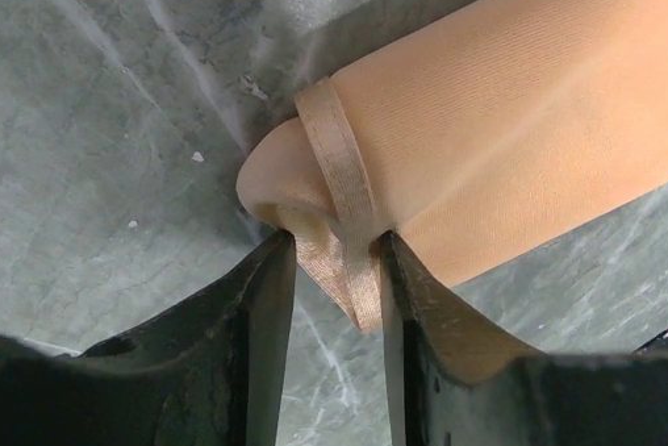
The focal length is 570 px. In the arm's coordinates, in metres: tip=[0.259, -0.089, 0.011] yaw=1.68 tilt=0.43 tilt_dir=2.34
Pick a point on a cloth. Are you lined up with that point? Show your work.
Cloth: pixel (633, 59)
Going straight down, the gripper lands at: (335, 241)
Error right in the image ~ 0.065 m
Error up in the image ~ 0.049 m
Image right, in the arm's axes = (cos(yaw), sin(yaw)) = (cos(1.68), sin(1.68)) = (-0.109, 0.994)
Image up, in the arm's axes = (-sin(yaw), cos(yaw)) = (-0.994, -0.109)
Move = error right * image right + error up * image up = 0.065 * (-0.109, 0.994) + 0.049 * (-0.994, -0.109) = (-0.056, 0.059) m
Goal = tip + move = (0.259, -0.089) + (-0.056, 0.059) = (0.203, -0.030) m
Length of the move = sqrt((-0.056)**2 + 0.059**2) = 0.081 m
Lined up (within 0.02 m)? 0.081 >= 0.02, so no
